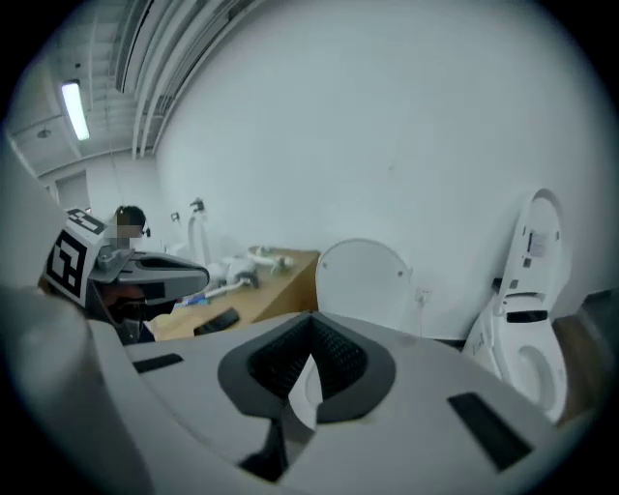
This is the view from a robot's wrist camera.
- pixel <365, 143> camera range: 20.9 inches
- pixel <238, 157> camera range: 34.8 inches
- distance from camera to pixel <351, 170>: 23.7 inches
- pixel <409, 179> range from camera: 19.8 inches
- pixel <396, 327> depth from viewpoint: 19.2 inches
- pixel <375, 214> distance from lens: 24.5 inches
